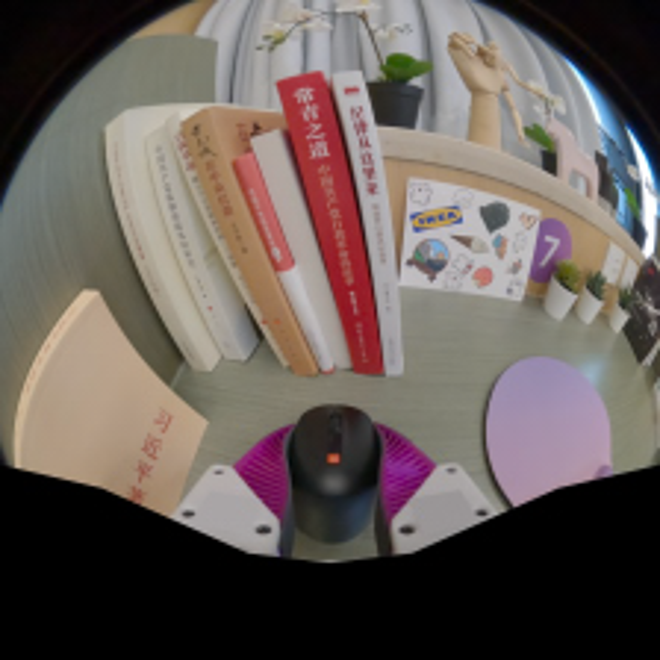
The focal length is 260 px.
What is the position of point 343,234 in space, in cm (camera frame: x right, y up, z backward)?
(0.8, 5.9, -15.3)

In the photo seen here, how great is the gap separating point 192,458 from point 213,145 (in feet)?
0.773

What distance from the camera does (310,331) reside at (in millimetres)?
209

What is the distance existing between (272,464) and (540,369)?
303 mm

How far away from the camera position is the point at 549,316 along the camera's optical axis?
0.300m

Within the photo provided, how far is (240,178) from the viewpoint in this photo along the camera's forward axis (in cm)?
12.8

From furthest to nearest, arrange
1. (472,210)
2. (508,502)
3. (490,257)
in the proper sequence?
(490,257) → (472,210) → (508,502)

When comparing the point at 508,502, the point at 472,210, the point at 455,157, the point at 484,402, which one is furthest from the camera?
the point at 472,210

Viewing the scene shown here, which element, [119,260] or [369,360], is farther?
[369,360]

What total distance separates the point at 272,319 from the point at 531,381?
279mm

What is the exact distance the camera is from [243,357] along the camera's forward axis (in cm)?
25.5

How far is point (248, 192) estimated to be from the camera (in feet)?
0.442

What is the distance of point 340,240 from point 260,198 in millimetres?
57

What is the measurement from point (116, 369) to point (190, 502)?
115 millimetres

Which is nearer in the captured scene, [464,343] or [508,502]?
[508,502]

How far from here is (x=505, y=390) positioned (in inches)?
8.41

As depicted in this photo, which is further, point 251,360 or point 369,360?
point 251,360

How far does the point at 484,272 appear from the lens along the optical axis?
316mm

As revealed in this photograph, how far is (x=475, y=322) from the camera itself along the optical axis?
0.294 metres

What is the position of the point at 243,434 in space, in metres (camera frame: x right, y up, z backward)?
(-0.075, -0.091, -0.201)

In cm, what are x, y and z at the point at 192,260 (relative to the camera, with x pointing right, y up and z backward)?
(-11.0, 5.5, -18.0)

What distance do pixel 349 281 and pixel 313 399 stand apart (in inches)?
4.43

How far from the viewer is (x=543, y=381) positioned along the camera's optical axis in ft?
0.701
